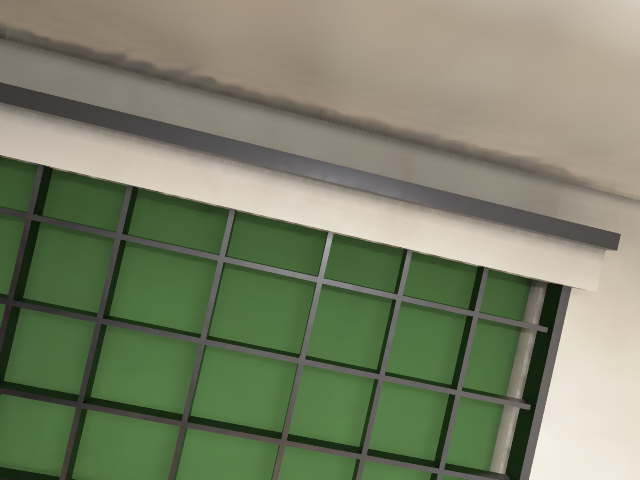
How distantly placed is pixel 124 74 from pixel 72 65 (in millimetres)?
156

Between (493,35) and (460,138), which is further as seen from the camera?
(460,138)

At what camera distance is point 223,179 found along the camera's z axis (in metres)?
1.042

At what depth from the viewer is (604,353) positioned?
1.294 metres

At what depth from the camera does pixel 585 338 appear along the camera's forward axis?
1288mm

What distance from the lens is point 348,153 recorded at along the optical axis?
1.219m

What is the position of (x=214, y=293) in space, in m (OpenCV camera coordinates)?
(-0.311, 0.158, 1.103)

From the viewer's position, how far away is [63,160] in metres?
1.010

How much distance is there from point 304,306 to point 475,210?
2.023 ft

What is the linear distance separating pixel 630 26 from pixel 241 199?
2.815 ft

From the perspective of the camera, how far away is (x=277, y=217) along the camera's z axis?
1.055 m

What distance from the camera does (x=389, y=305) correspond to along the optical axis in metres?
1.286

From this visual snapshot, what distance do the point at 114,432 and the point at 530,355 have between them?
1410mm

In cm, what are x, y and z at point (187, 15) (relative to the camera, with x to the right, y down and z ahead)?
(-26.8, -45.5, 75.7)

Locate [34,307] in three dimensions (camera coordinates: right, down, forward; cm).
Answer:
(-81.4, 19.2, 106.5)

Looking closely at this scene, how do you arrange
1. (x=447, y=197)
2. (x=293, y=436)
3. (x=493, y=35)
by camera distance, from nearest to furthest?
(x=493, y=35)
(x=447, y=197)
(x=293, y=436)

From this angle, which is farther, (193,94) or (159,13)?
(193,94)

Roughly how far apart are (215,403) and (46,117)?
986 millimetres

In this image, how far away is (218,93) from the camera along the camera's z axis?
1184mm

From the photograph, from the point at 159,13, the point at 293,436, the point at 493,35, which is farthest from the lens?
the point at 293,436

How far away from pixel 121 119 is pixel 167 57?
8.05 inches

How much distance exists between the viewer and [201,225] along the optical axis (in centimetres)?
123.5

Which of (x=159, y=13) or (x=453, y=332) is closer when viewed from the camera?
(x=159, y=13)
